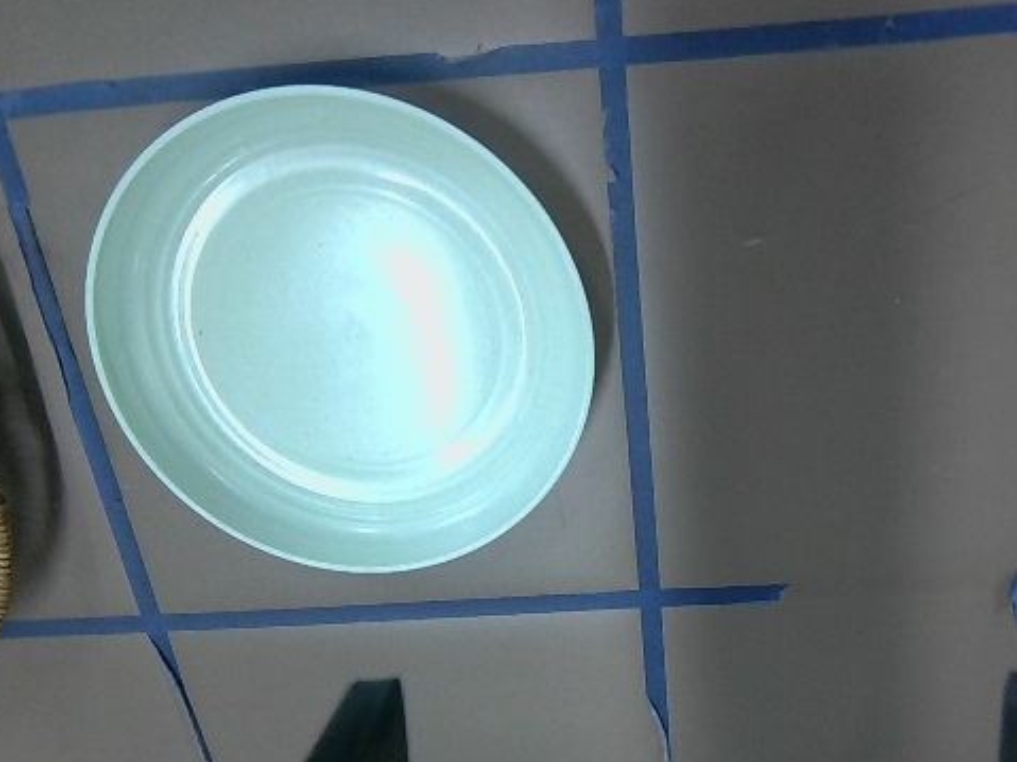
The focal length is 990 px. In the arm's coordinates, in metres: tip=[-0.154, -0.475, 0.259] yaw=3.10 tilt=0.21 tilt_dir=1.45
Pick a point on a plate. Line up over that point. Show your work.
Plate: pixel (338, 313)
Spot straight below the gripper: (681, 293)
Gap right in the picture ≈ -0.136 m
Gap up in the picture ≈ -0.005 m
Picture right, in the arm's axes = (cos(yaw), sin(yaw)) = (cos(3.10), sin(3.10)) = (-0.999, 0.042)
Picture up, in the arm's axes = (-sin(yaw), cos(yaw)) = (-0.042, -0.999)
Move = gap right * picture right + gap up * picture up = -0.136 * (-0.999, 0.042) + (-0.005) * (-0.042, -0.999) = (0.136, -0.001) m
Goal = tip + move = (-0.154, -0.475) + (0.136, -0.001) = (-0.018, -0.476) m
Length of the move = sqrt(0.136^2 + (-0.001)^2) = 0.136 m
Lined up before moving (within 0.02 m)? 0.136 >= 0.02, so no
